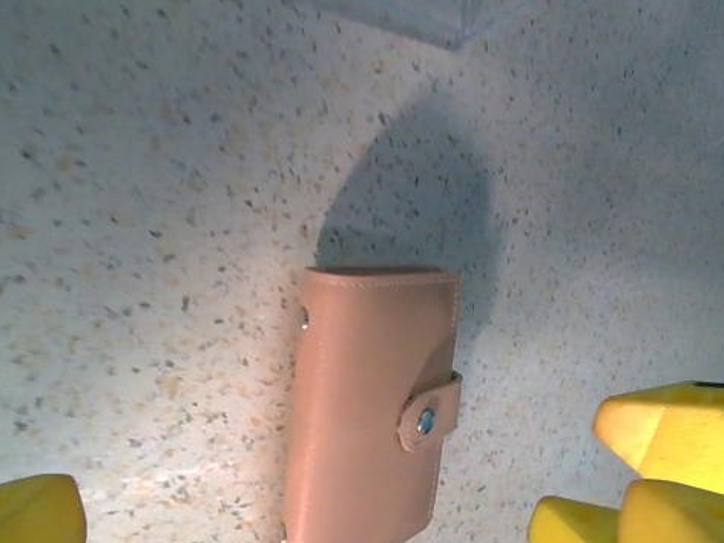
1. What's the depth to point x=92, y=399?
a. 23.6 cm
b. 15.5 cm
b. 15.5 cm
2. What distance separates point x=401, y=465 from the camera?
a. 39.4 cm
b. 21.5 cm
b. 21.5 cm
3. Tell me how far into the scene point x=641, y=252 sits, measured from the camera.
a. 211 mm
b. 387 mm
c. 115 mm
b. 387 mm
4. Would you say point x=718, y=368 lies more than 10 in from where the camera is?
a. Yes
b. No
a. Yes
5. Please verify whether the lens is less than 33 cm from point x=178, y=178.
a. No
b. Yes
b. Yes
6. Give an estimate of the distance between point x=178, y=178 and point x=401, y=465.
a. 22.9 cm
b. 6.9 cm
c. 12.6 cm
c. 12.6 cm
